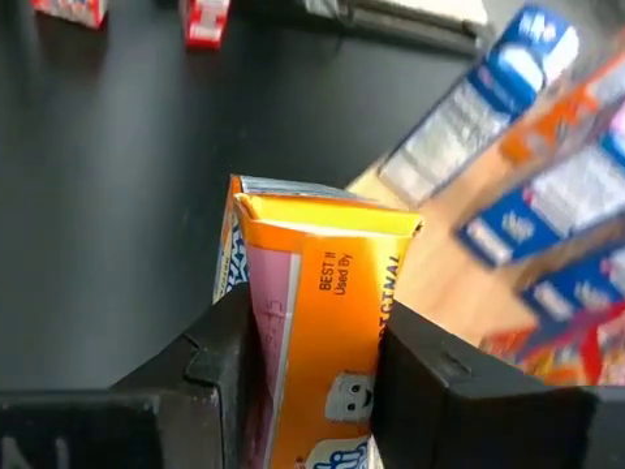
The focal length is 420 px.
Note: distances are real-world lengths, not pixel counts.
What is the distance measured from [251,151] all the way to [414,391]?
0.429 metres

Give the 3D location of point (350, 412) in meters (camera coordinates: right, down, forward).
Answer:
(0.007, 0.034, 0.082)

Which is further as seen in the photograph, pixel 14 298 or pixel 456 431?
pixel 14 298

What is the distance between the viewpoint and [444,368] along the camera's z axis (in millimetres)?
66

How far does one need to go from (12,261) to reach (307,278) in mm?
363

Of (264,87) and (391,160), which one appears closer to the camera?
(391,160)

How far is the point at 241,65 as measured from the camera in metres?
0.522

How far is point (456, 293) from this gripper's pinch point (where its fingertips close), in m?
0.227

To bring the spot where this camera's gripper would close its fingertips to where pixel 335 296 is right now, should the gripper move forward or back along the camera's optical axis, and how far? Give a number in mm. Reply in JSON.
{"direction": "back", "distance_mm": 33}

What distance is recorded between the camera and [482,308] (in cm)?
31.3

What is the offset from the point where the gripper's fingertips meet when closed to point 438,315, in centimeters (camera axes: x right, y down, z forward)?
(8.5, 3.7, 18.7)

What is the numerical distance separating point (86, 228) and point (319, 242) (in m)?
0.359

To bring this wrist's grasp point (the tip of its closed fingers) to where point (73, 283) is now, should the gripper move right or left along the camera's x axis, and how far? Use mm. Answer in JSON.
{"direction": "left", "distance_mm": 206}

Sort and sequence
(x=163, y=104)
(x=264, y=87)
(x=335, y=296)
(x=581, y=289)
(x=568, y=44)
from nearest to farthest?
(x=335, y=296) < (x=568, y=44) < (x=581, y=289) < (x=163, y=104) < (x=264, y=87)

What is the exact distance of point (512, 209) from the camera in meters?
0.280

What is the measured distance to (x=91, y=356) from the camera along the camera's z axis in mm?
330

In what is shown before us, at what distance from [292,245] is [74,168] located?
1.281 feet

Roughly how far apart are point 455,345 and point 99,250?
364 millimetres

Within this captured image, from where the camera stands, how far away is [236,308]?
3.40 inches

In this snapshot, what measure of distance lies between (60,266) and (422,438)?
1.201 ft

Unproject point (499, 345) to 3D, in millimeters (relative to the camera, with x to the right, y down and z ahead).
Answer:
(120, 72, 286)

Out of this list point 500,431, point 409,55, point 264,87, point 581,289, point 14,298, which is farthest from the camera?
point 409,55

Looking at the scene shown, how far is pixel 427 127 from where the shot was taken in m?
0.271

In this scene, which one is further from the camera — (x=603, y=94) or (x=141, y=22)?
(x=141, y=22)

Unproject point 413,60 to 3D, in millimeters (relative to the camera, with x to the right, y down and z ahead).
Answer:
(150, -263, 652)

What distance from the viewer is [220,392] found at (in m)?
0.061

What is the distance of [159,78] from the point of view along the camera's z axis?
46.7cm
